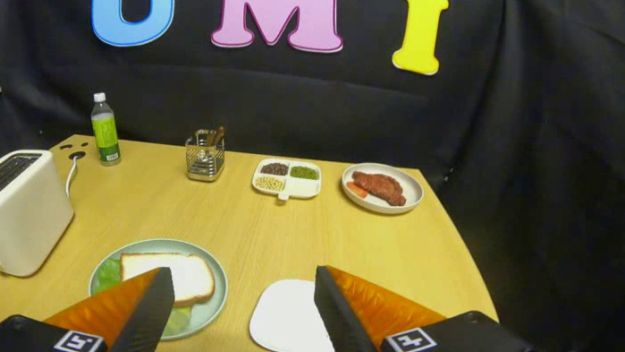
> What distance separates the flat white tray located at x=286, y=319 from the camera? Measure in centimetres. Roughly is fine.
35
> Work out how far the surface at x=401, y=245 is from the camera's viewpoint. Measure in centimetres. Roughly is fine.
54
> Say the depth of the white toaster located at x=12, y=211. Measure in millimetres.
236
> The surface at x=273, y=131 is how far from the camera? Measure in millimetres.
830
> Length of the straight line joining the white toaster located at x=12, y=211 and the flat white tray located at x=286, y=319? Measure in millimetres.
415
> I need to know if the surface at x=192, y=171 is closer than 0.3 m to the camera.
no
